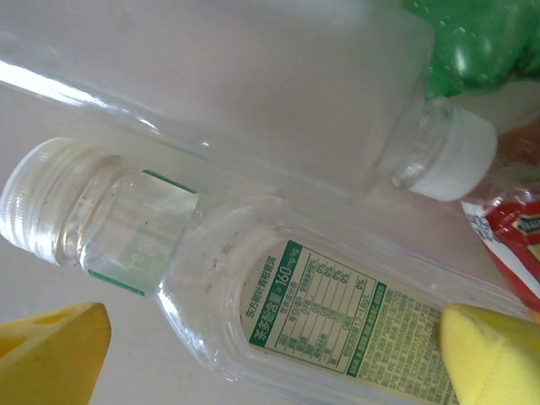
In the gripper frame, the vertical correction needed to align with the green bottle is 7.0 centimeters up.
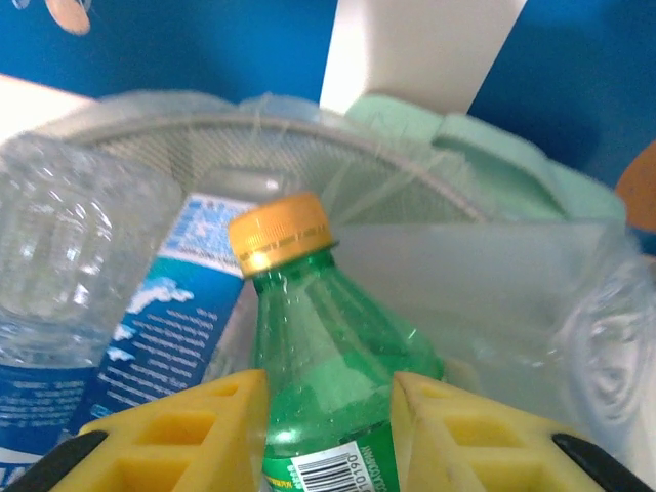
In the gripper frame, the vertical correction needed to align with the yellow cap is 2.6 centimeters up.
